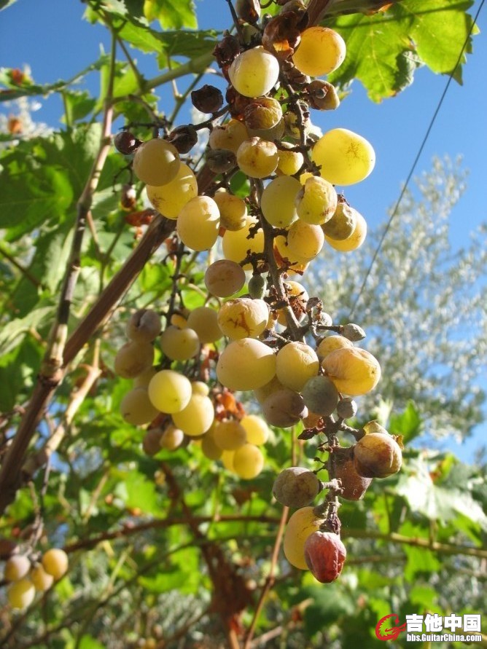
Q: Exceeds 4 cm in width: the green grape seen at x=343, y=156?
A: Nope
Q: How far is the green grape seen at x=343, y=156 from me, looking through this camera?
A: Roughly 28.8 cm
